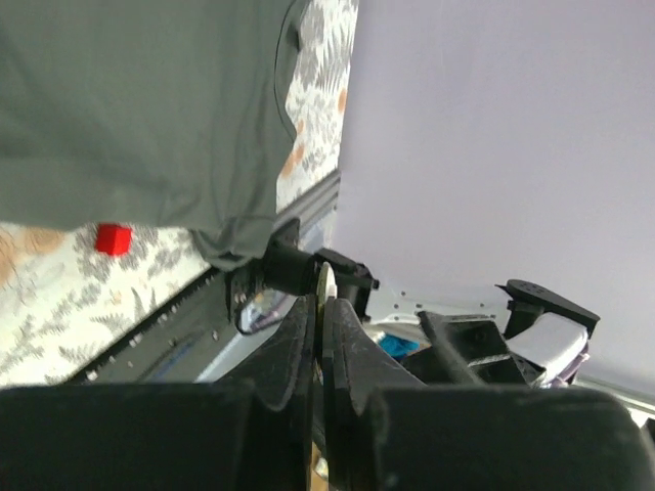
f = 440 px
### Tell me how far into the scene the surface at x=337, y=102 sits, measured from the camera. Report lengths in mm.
730 mm

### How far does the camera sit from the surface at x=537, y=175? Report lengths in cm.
73.9 cm

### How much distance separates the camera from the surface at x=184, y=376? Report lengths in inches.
18.8 in

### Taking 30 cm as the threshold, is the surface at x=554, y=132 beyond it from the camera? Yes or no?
yes

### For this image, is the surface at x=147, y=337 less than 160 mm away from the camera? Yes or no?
no

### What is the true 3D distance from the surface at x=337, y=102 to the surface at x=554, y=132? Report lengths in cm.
35.5 cm

